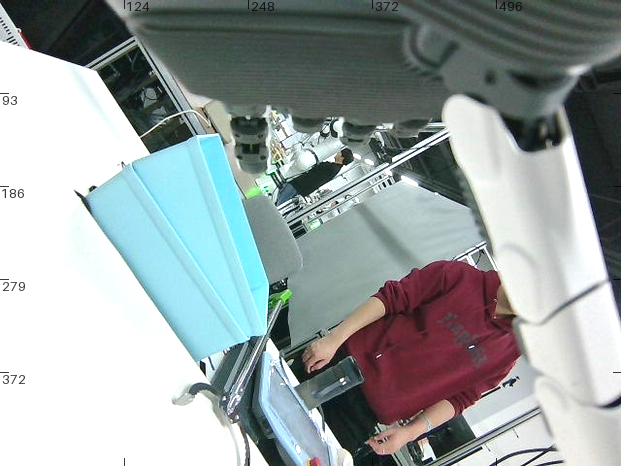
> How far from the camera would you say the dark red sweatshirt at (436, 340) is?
153.9 cm.
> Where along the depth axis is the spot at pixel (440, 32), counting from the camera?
6.6 cm.
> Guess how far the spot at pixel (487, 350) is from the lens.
151.1 cm.
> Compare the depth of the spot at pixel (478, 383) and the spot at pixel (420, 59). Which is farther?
The spot at pixel (478, 383).
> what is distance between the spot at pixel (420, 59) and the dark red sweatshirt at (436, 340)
157.1 cm.
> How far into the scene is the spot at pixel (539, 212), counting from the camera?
8.7 cm.
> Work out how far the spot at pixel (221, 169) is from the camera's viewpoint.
83.8 cm.
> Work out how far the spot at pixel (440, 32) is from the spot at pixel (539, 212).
4.2 cm.
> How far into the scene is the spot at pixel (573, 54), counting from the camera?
6.3 cm.
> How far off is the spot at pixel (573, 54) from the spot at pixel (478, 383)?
165.8 cm.
